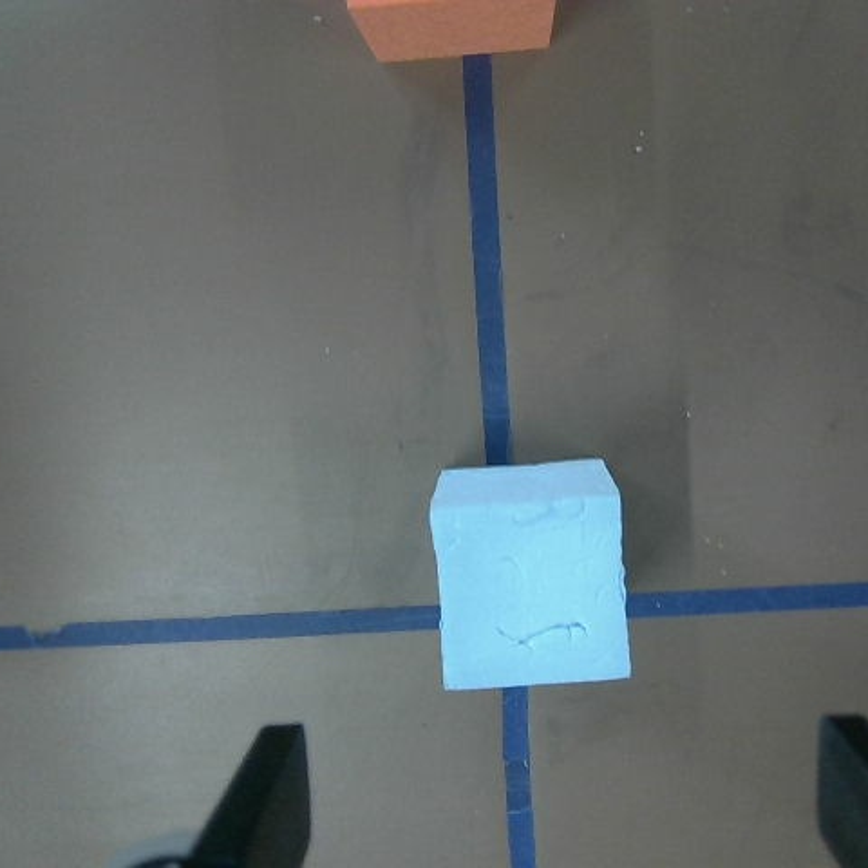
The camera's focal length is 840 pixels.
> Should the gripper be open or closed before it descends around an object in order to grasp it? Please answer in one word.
Open
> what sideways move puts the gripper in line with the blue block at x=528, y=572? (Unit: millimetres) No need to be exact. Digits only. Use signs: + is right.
-2
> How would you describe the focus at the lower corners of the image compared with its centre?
The dark shapes near the lower corners are blurry, whereas the centre is reasonably sharp.
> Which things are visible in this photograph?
A light blue block, part of an orange block, strips of dark blue tape on a dark surface, and dark gripper fingers are visible.
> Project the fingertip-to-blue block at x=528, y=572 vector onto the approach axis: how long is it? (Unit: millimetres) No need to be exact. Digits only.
101
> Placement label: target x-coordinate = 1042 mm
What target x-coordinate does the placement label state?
It states 1042 mm.
